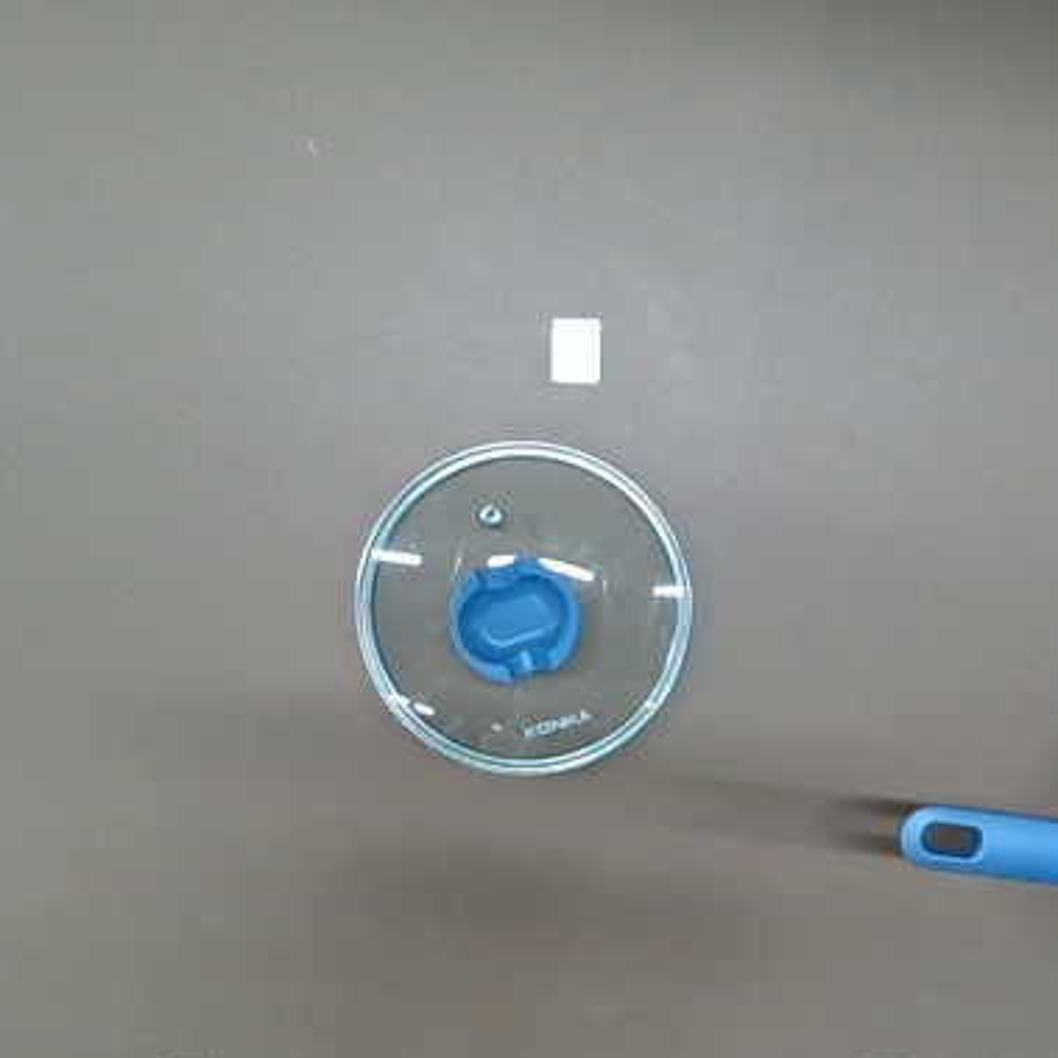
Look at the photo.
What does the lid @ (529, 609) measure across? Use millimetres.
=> 170 millimetres
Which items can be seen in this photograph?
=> The photograph shows a glass lid with a blue knob, a small white piece, and part of a blue handle.
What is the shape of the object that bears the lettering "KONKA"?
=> The object bearing that lettering is circular.
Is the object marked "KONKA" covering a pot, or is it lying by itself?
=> It is lying by itself on the surface.
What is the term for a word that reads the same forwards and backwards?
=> Such a word is called a palindrome.
